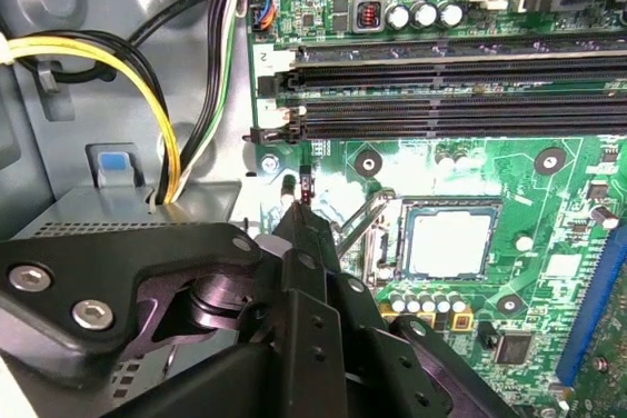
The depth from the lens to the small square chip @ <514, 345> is 0.23 meters.
